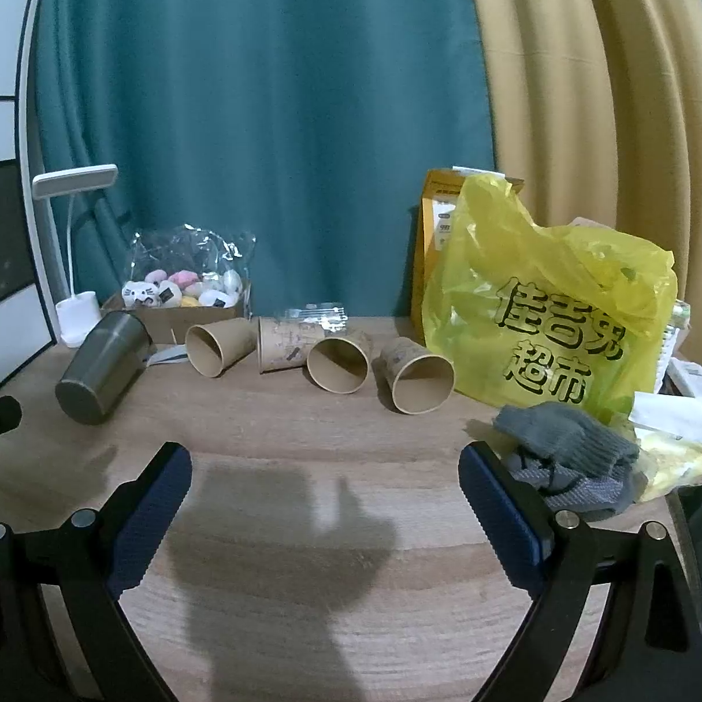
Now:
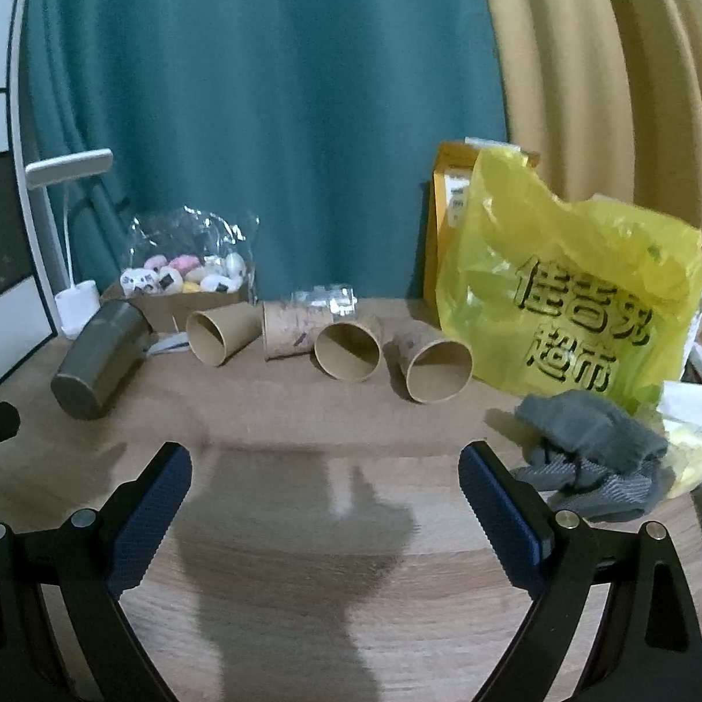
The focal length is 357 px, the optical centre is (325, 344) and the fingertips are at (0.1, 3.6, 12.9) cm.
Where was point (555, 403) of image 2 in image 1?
[530, 413]
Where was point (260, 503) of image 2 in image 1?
[254, 500]
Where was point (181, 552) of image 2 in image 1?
[178, 545]
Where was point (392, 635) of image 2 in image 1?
[379, 622]
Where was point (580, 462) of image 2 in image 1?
[554, 467]
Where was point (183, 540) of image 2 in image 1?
[180, 533]
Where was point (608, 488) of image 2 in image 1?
[579, 490]
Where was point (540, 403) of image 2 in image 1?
[516, 414]
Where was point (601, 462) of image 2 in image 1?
[573, 467]
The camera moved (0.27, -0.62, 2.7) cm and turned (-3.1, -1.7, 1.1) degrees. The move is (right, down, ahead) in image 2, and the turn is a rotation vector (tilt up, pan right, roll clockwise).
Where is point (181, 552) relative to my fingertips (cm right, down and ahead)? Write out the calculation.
Same point in image 1: (178, 545)
Lens distortion: too large to triangulate
Estimated depth ≈ 21.5 cm
Right of the camera ≈ -10.7 cm
Down from the camera ≈ 15.4 cm
Offset = (right, down, depth) − fingertips = (-10.7, 15.4, 21.5) − (0.1, 3.6, 12.9) = (-10.8, 11.8, 8.6) cm
Between the fingers? no
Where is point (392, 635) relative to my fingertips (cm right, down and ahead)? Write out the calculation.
Same point in image 1: (379, 622)
Lens distortion: too large to triangulate
Estimated depth ≈ 16.0 cm
Right of the camera ≈ 4.0 cm
Down from the camera ≈ 17.7 cm
Offset = (right, down, depth) − fingertips = (4.0, 17.7, 16.0) − (0.1, 3.6, 12.9) = (3.9, 14.1, 3.1) cm
Between the fingers? no
